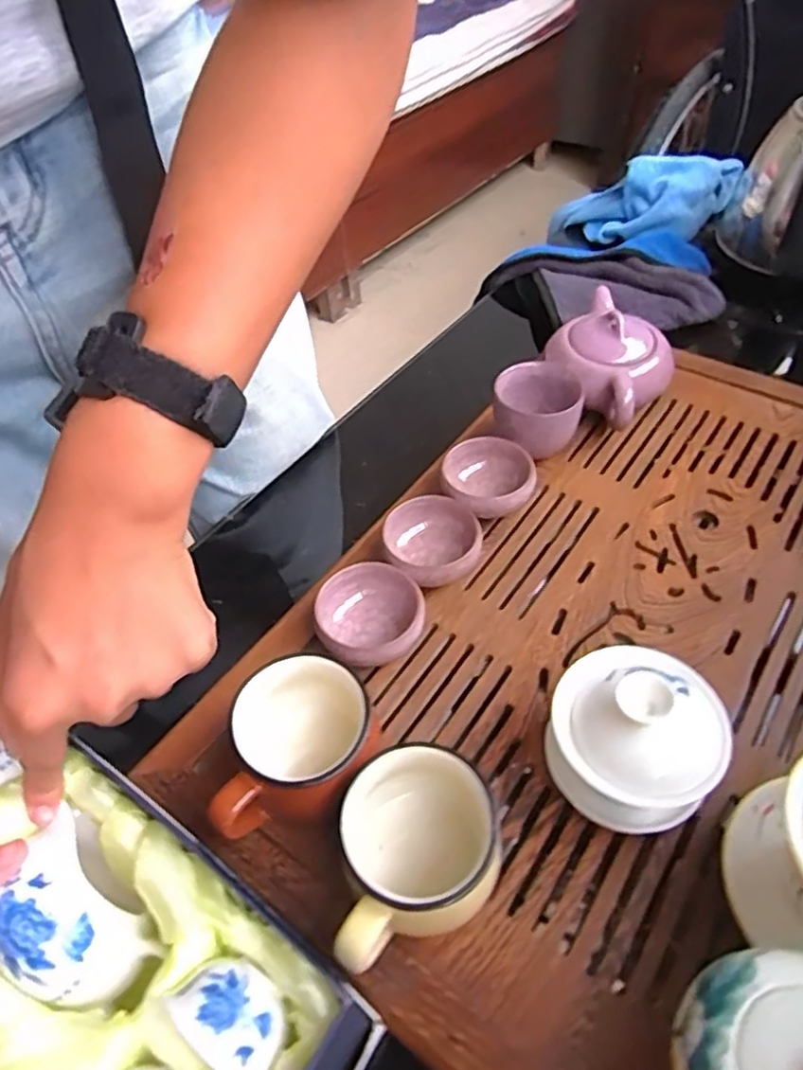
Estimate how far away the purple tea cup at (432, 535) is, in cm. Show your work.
Opposite edges: (381, 537), (483, 537)
Real size ≈ 6.8 cm
Size in the image = 483 − 381 = 102 px
Focal length ≈ 660 px
Depth = focal length × real size ÷ size in the image = 660 × 6.8 ÷ 102 = 44.0 cm
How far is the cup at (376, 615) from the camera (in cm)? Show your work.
Opposite edges: (313, 615), (425, 615)
Real size ≈ 6.9 cm
Size in the image = 425 − 313 = 112 px
Depth = focal length × real size ÷ size in the image = 660 × 6.9 ÷ 112 = 40.7 cm
